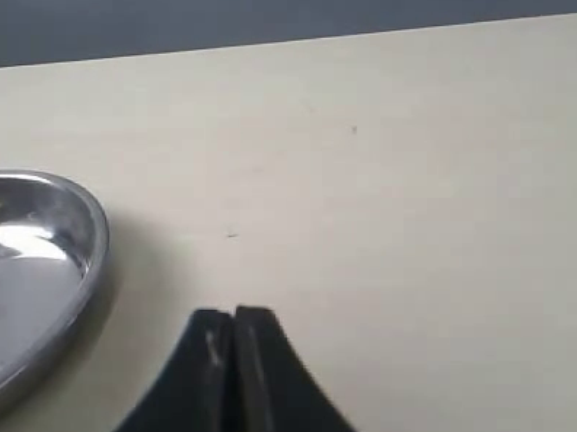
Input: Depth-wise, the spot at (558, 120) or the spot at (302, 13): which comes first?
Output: Looks like the spot at (558, 120).
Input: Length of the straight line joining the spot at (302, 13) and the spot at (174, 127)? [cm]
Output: About 47 cm, straight-line.
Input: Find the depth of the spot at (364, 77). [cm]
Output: 55 cm or so.
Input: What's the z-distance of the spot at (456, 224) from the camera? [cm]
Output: The camera is 39 cm from the spot at (456, 224).
